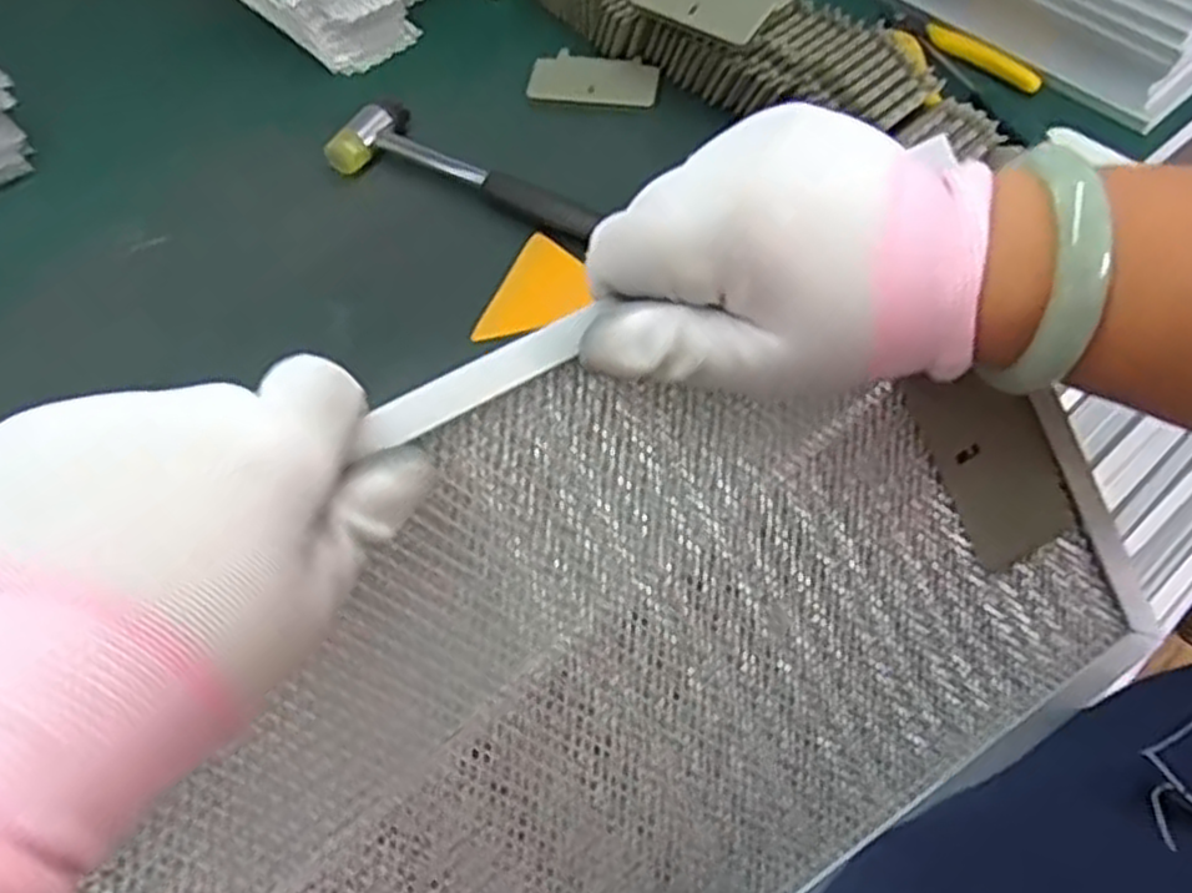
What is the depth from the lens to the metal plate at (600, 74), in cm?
62.8
